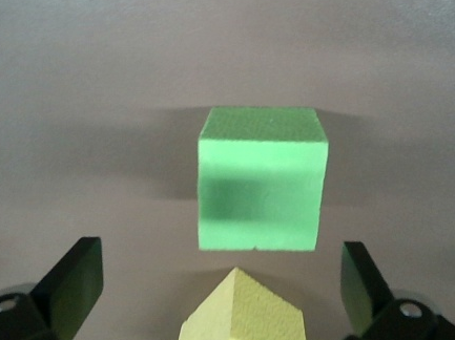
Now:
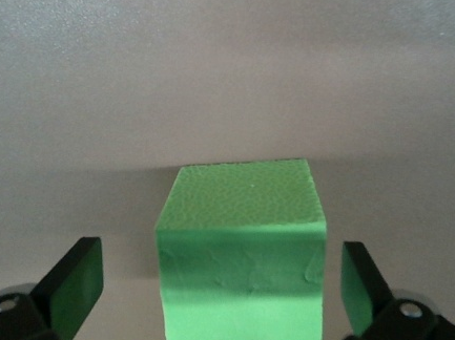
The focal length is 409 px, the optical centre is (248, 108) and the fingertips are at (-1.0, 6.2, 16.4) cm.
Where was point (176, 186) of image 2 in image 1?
[209, 118]
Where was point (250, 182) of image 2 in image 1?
[269, 118]
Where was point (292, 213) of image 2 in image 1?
[302, 137]
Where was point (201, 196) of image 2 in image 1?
[230, 125]
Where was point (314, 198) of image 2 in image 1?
[319, 130]
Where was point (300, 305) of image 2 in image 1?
[302, 208]
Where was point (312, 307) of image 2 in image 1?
[311, 211]
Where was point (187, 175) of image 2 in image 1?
[218, 112]
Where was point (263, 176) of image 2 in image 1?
[279, 116]
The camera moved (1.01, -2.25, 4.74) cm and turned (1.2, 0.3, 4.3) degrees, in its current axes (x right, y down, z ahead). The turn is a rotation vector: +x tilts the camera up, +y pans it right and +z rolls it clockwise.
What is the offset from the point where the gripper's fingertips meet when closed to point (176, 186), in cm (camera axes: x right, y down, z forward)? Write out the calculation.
In image 1: (209, 118)
Lens distortion: small
Without the rotation = (209, 118) rotated by (-1.2, -0.3, -4.3) degrees = (208, 130)
Disparity in y = 130 - 186 = -56 px
Pixels from centre = 130 - 108 = 22 px
Depth = (focal length * move down - pixels from centre * move ahead) / disparity = (409 * (-2.25) - 22 * 4.74) / (-56) = (-920.25 - 104.28) / (-56) = -1024.53 / (-56) = 18.3 cm
Right of the camera = (x - centre x) * depth / focal length = (176 - 248) * 18.3 / 409 = -3.2 cm
Down from the camera = (y - centre y) * depth / focal length = (186 - 108) * 18.3 / 409 = 3.5 cm
Offset = (right, down, depth) - fingertips = (-3.2, 3.5, 18.3) - (-1.0, 6.2, 16.4) = (-2.2, -2.7, 1.9) cm
Between the fingers? no
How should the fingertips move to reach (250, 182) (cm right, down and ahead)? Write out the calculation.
In image 1: (269, 118)
Lens distortion: small
Without the rotation = (269, 118) rotated by (-1.2, -0.3, -4.3) degrees = (268, 125)
Disparity in y = 125 - 182 = -57 px
Pixels from centre = 125 - 108 = 17 px
Depth = (focal length * move down - pixels from centre * move ahead) / disparity = (409 * (-2.25) - 17 * 4.74) / (-57) = (-920.25 - 80.58) / (-57) = -1000.83 / (-57) = 17.6 cm
Right of the camera = (x - centre x) * depth / focal length = (250 - 248) * 17.6 / 409 = 0.1 cm
Down from the camera = (y - centre y) * depth / focal length = (182 - 108) * 17.6 / 409 = 3.2 cm
Offset = (right, down, depth) - fingertips = (0.1, 3.2, 17.6) - (-1.0, 6.2, 16.4) = (1.1, -3.0, 1.2) cm
Between the fingers? no
